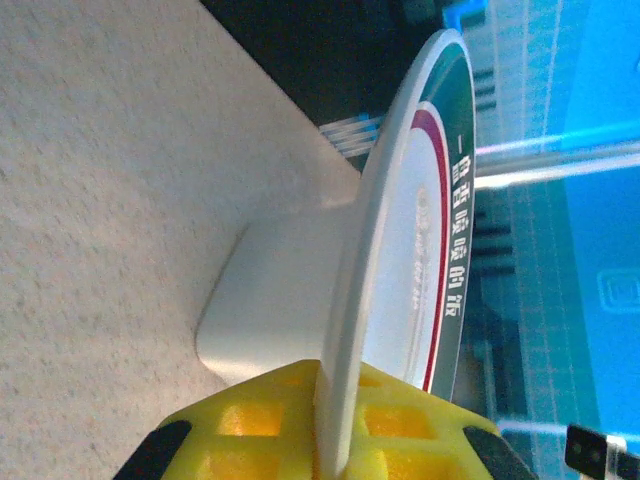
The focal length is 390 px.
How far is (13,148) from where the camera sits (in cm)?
25.1

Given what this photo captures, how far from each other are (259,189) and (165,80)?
0.174 metres

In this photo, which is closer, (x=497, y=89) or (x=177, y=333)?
(x=177, y=333)

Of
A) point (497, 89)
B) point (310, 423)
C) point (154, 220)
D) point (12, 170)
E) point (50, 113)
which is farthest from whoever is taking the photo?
point (497, 89)

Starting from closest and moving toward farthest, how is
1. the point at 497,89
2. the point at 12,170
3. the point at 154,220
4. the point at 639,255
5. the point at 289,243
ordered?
1. the point at 12,170
2. the point at 154,220
3. the point at 289,243
4. the point at 497,89
5. the point at 639,255

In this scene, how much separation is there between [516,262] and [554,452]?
345mm

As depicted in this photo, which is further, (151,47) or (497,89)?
(497,89)

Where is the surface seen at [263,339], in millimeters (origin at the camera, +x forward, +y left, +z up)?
(330, 48, -85)

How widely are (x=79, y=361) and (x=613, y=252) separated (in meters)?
0.833

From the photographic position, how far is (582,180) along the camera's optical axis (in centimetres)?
75.5

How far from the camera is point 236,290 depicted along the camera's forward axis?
37.8 centimetres

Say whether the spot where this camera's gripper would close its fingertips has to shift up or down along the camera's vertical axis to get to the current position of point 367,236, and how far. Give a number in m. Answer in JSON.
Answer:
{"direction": "up", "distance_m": 0.035}

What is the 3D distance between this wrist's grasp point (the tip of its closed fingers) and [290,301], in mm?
242

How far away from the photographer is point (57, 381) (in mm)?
262

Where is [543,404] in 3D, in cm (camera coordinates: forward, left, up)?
(70.4, -40.9, -30.2)

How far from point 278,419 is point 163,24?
42.4 centimetres

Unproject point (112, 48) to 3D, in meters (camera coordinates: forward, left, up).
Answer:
(0.326, 0.176, 0.162)

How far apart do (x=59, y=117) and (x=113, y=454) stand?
10.03 inches

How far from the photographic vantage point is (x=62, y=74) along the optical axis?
0.936 feet

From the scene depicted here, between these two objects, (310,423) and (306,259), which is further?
(306,259)

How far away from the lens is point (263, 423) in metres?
0.071

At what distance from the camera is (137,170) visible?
33.8 centimetres

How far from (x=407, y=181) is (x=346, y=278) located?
9.6 centimetres

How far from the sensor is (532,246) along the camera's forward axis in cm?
77.0

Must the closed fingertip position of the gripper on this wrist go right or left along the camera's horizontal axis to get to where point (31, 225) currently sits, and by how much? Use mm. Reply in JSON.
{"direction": "left", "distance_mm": 194}

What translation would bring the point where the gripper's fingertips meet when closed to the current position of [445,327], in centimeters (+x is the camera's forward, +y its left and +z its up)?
(10.6, -6.3, -1.1)

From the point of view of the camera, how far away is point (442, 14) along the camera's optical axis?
46.6 centimetres
